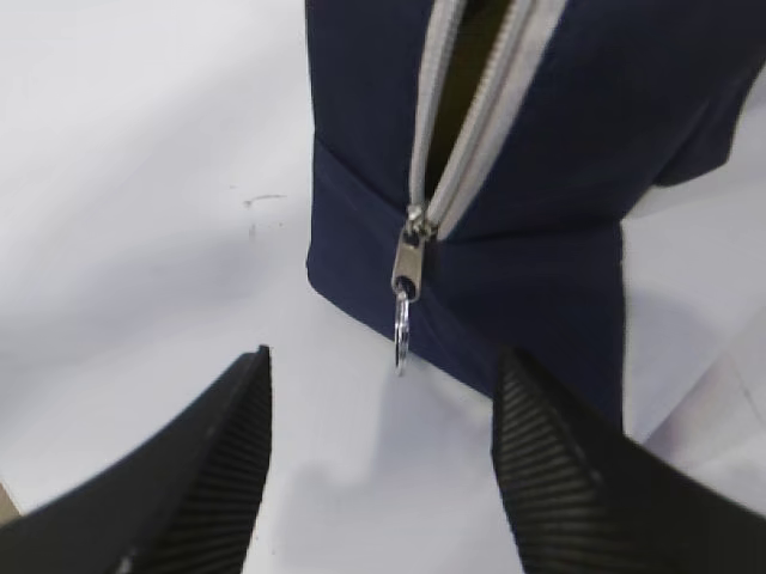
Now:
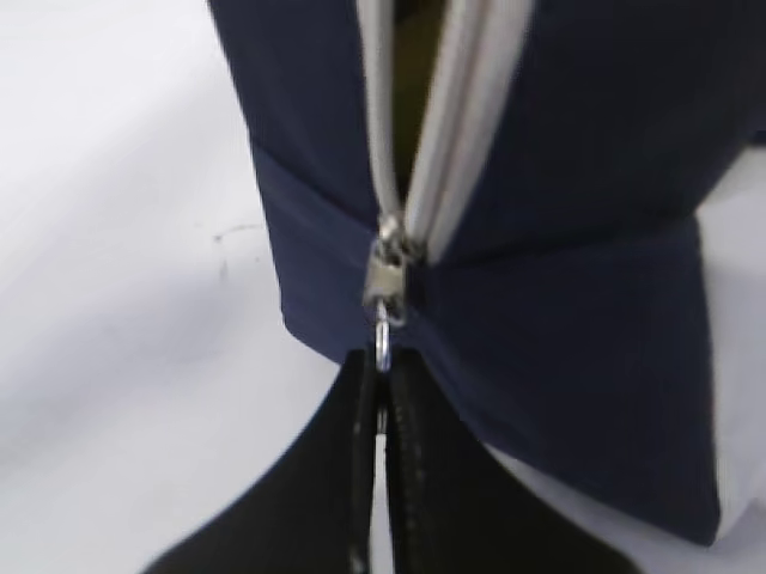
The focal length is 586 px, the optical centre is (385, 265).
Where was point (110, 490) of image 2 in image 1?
[154, 394]
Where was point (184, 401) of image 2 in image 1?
[216, 331]
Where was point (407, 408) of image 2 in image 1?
on the gripper
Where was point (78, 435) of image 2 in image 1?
[127, 350]
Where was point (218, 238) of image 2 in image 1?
[248, 203]
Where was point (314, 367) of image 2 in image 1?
[323, 315]
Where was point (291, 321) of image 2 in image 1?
[315, 275]
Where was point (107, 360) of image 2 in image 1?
[152, 293]
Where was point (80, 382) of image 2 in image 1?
[129, 308]
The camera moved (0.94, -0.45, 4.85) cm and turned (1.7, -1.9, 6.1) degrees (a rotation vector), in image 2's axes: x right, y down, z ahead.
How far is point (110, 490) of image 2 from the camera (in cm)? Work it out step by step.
Same point in image 1: (154, 394)
Lens distortion: small
Without the rotation = (154, 394) rotated by (-1.7, 1.9, -6.1) degrees = (190, 433)
Disparity in x = 190 - 110 = 80 px
Pixels from centre = 190 - 385 = -195 px
Depth = (focal length × move right - pixels from centre × move ahead) / disparity = (586 × 0.94 - (-195) × 4.85) / 80 = (550.84 - (-945.75)) / 80 = 1496.59 / 80 = 18.7 cm
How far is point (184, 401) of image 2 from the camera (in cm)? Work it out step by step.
Same point in image 1: (216, 331)
Lens distortion: small
Without the rotation = (216, 331) rotated by (-1.7, 1.9, -6.1) degrees = (245, 364)
Disparity in x = 245 - 184 = 61 px
Pixels from centre = 245 - 385 = -140 px
Depth = (focal length × move right - pixels from centre × move ahead) / disparity = (586 × 0.94 - (-140) × 4.85) / 61 = (550.84 - (-679)) / 61 = 1229.84 / 61 = 20.2 cm
